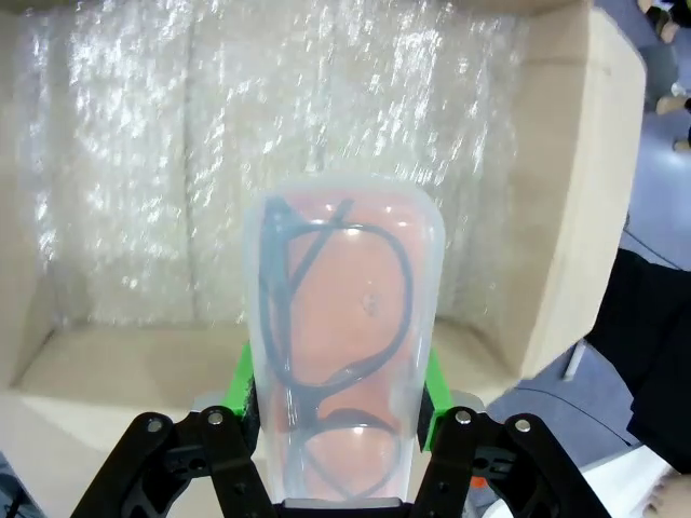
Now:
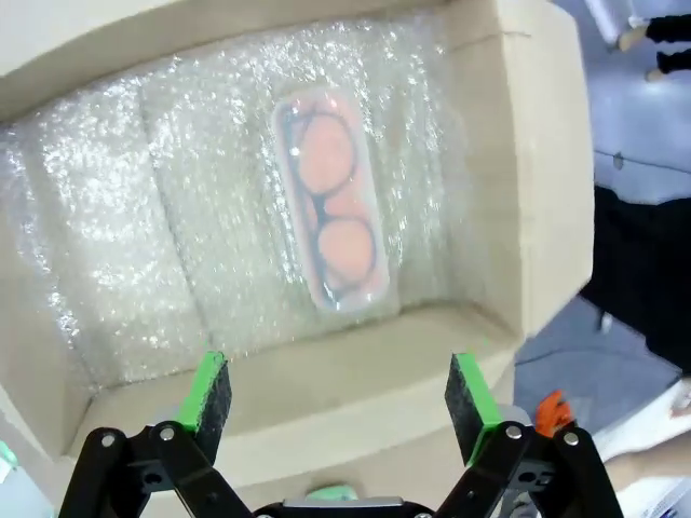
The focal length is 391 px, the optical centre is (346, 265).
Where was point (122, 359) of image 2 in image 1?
[96, 296]
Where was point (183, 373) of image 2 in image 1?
[157, 325]
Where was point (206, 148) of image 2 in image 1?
[247, 89]
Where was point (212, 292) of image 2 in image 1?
[211, 247]
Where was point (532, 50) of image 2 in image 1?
[609, 88]
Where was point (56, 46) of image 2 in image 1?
out of view
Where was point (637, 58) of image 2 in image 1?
[670, 125]
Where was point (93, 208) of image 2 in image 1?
[107, 125]
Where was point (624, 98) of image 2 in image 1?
[646, 162]
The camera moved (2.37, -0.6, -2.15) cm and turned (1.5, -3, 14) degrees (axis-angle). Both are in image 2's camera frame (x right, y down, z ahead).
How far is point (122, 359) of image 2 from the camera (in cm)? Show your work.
In image 1: (96, 296)
Lens distortion: too large to triangulate
Depth by eye ≈ 29.0 cm
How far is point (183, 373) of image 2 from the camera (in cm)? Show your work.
In image 1: (157, 325)
Lens distortion: too large to triangulate
Depth by eye ≈ 30.5 cm
